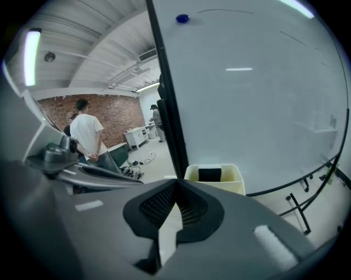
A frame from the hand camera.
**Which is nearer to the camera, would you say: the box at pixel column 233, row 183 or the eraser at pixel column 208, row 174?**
The box.

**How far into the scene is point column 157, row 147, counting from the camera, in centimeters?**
About 290cm.

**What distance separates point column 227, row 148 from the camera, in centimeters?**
About 16cm.

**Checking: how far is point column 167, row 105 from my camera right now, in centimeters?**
About 16cm.

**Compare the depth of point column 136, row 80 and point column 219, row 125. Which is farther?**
Point column 136, row 80.

